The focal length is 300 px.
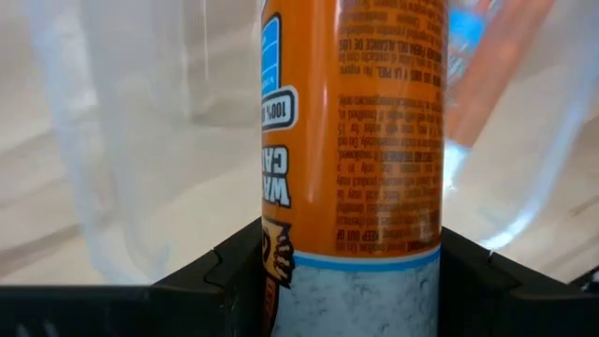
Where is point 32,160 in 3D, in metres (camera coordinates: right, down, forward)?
(-0.188, -0.008, 0.209)

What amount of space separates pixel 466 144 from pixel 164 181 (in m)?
0.314

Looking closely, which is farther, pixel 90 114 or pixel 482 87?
pixel 482 87

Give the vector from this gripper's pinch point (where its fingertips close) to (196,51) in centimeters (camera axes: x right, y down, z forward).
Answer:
(-8.7, -10.6, 10.8)

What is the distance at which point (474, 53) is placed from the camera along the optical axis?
0.292 metres

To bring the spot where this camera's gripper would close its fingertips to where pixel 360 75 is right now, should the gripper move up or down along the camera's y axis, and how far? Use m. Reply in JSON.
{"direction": "up", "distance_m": 0.042}

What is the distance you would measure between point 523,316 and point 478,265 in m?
0.019

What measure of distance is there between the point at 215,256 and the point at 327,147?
0.119 ft

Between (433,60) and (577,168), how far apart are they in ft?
1.702

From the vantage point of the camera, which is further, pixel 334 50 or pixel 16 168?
pixel 16 168

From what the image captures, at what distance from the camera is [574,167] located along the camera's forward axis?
1.423ft

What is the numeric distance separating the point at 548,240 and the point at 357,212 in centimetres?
59.0

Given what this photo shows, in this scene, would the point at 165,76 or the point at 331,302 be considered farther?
the point at 165,76

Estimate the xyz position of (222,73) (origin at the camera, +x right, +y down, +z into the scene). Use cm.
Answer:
(-6.1, -7.5, 23.0)

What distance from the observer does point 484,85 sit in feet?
1.026

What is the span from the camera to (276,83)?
0.255ft

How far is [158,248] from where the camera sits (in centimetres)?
26.7

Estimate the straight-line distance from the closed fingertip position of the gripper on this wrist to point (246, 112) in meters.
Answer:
0.162

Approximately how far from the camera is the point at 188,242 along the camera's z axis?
27.6 cm

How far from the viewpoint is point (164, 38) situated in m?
0.207

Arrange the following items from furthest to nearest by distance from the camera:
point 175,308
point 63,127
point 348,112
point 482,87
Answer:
point 482,87, point 63,127, point 348,112, point 175,308

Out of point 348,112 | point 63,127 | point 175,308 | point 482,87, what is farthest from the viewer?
point 482,87

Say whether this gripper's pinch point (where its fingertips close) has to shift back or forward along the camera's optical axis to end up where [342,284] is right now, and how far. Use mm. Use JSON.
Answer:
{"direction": "back", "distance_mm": 38}

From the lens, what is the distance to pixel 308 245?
0.073 m

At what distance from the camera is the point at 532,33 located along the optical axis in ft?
1.009

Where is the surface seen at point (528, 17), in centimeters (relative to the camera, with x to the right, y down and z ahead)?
(22.6, -15.4, 29.9)

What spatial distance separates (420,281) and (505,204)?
0.422 metres
